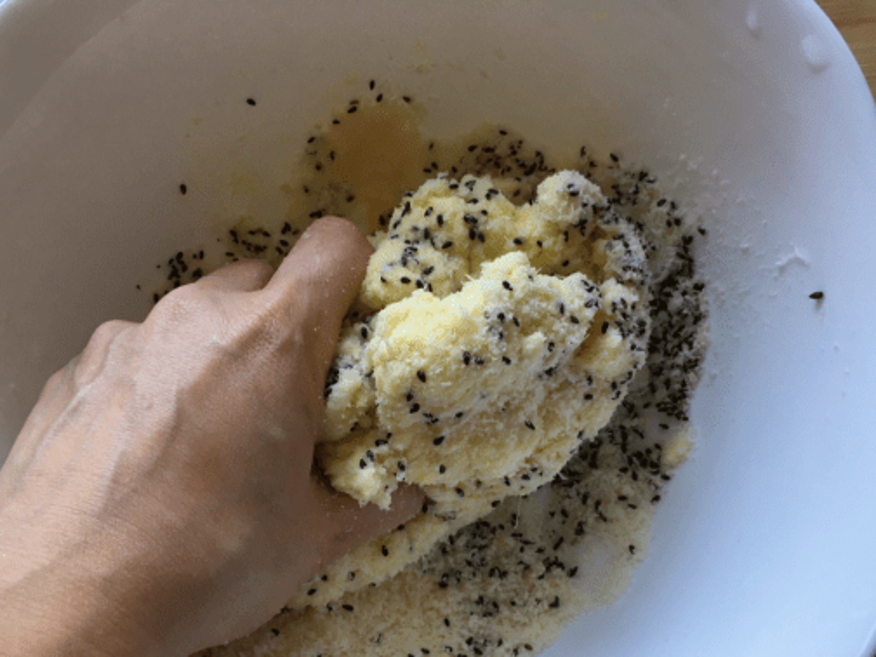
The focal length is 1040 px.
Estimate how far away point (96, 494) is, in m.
0.256
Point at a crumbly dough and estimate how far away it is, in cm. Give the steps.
Location: (478, 357)
Endpoints: (315, 603), (593, 183)
Span in the image = √((593 - 315)² + (603 - 183)²) = 504 px
Actual span ≈ 14.0 cm
Distance = focal length × actual span / span in the image = 1040 × 14.0 / 504 = 28.9 cm
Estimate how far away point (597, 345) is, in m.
0.294
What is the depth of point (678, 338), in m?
0.332
